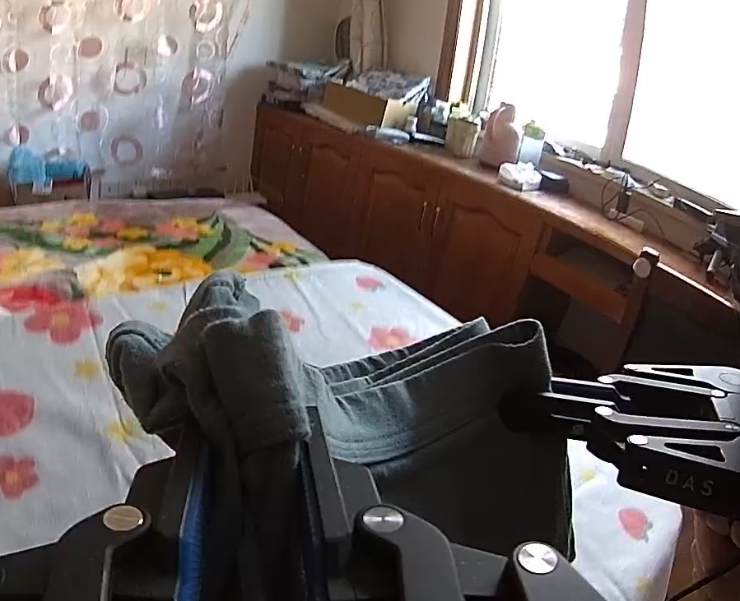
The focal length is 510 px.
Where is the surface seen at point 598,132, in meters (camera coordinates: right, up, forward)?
(0.800, 0.550, 1.543)

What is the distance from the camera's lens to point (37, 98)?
4.611ft

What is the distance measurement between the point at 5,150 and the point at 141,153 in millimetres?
540

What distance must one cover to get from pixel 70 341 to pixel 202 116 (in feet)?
5.841

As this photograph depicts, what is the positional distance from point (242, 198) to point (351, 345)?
5.873 feet

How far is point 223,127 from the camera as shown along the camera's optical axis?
1.965m

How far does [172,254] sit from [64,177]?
0.841 meters

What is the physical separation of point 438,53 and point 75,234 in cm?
147.6

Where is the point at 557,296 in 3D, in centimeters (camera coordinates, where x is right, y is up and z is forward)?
(56.2, 1.2, 144.3)

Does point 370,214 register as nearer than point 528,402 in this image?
No

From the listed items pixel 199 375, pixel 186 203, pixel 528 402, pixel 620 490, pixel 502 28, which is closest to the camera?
pixel 199 375

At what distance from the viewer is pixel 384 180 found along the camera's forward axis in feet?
5.434

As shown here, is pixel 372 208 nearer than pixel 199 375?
No

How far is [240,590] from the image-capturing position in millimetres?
90

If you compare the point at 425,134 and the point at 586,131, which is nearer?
the point at 586,131

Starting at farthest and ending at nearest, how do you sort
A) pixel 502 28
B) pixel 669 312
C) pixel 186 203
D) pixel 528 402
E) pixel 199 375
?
pixel 502 28 > pixel 186 203 > pixel 669 312 > pixel 528 402 > pixel 199 375

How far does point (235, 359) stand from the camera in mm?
103

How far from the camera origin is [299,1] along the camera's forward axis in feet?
6.249

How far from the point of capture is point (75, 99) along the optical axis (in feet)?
4.933

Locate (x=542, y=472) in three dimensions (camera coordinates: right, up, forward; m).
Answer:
(0.061, -0.057, 0.160)

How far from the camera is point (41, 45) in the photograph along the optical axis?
1.321m

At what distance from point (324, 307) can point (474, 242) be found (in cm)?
105.7

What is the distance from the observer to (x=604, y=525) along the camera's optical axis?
0.987 feet
